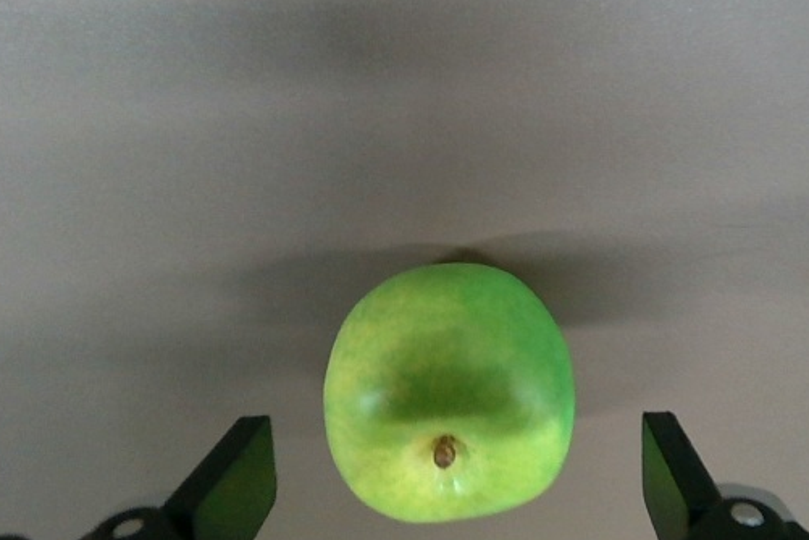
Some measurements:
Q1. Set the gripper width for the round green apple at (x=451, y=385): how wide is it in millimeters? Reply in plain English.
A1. Roughly 75 millimeters.

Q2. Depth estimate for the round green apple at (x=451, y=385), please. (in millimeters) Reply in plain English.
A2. 174 millimeters from the camera.

